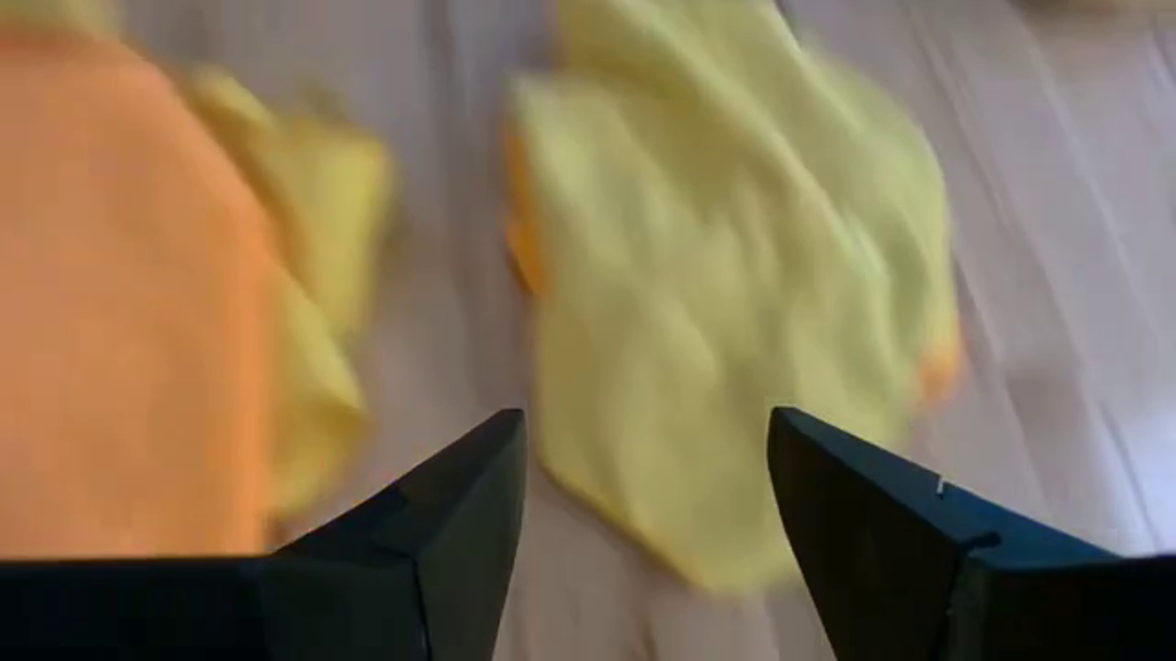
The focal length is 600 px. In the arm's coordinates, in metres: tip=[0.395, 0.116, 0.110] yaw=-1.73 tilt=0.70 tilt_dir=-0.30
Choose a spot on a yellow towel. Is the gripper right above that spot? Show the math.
Yellow towel: at (728, 237)
Spot straight below the gripper: (597, 480)
Offset right in the picture ≈ 0.039 m
Offset up in the picture ≈ 0.076 m
Picture right, in the arm's axes = (cos(yaw), sin(yaw)) = (cos(-1.73), sin(-1.73)) = (-0.159, -0.987)
Picture up, in the arm's axes = (-sin(yaw), cos(yaw)) = (0.987, -0.159)
Move = offset right * picture right + offset up * picture up = 0.039 * (-0.159, -0.987) + 0.076 * (0.987, -0.159) = (0.069, -0.051) m
Goal = tip + move = (0.395, 0.116) + (0.069, -0.051) = (0.464, 0.065) m
Distance to move = sqrt(0.069^2 + (-0.051)^2) = 0.086 m
Lined up (within 0.02 m)? 0.086 >= 0.02, so no
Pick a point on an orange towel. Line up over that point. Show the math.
Orange towel: at (136, 256)
Spot straight below the gripper: (597, 480)
Offset right in the picture ≈ -0.139 m
Offset up in the picture ≈ 0.058 m
Picture right, in the arm's axes = (cos(yaw), sin(yaw)) = (cos(-1.73), sin(-1.73)) = (-0.159, -0.987)
Picture up, in the arm's axes = (-sin(yaw), cos(yaw)) = (0.987, -0.159)
Move = offset right * picture right + offset up * picture up = -0.139 * (-0.159, -0.987) + 0.058 * (0.987, -0.159) = (0.079, 0.128) m
Goal = tip + move = (0.395, 0.116) + (0.079, 0.128) = (0.474, 0.244) m
Distance to move = sqrt(0.079^2 + 0.128^2) = 0.150 m
Lined up before the move (within 0.02 m)? 0.150 >= 0.02, so no
